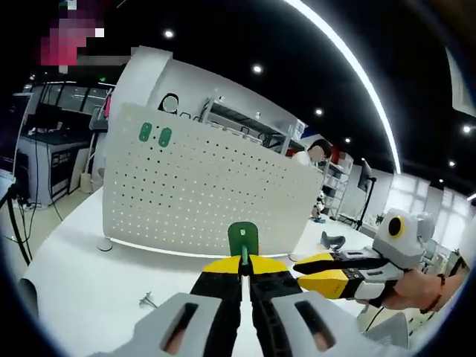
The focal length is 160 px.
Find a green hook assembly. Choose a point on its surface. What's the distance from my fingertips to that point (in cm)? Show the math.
Where the fingertips would meet: at (239, 243), depth ≈ 12.4 cm
Green hook assembly: at (242, 239), depth ≈ 12.4 cm
Ahead = object depth - fingertip depth = 12.4 - 12.4 = 0.0 cm
Right of the fingertips ≈ 0.3 cm
Down from the fingertips ≈ -0.3 cm
Straight-line distance = √(ahead² + right² + down²) = √(0.0² + 0.3² + (-0.3)²) = 0.4 cm
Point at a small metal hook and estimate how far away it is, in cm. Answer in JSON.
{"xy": [149, 300], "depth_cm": 20.6}
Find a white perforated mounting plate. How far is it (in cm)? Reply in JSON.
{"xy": [216, 193], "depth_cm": 41.0}
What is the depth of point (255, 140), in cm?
247.0
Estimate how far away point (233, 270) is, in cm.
8.6
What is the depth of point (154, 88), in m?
2.057
